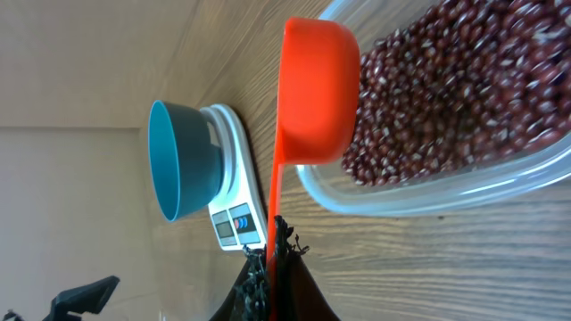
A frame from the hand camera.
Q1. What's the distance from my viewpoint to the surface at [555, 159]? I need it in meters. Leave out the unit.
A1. 0.095

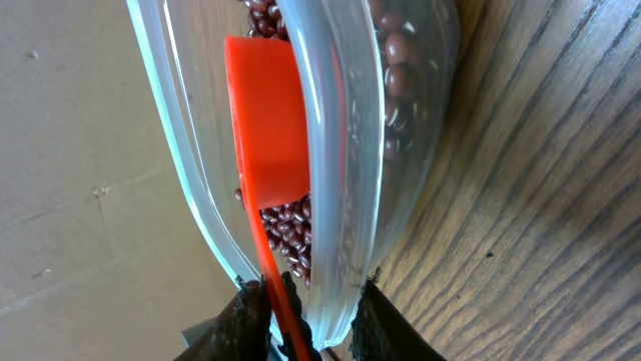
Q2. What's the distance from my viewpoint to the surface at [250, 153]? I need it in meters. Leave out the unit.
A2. 0.104

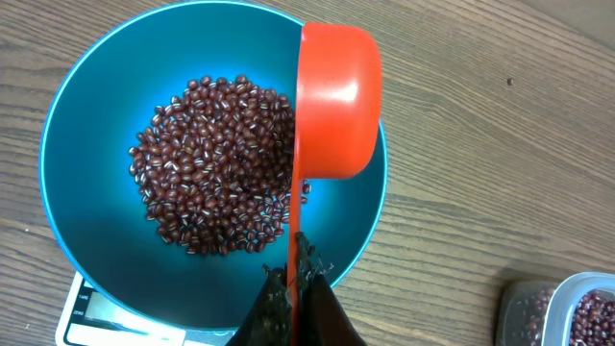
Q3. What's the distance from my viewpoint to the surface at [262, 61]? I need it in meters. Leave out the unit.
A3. 0.207

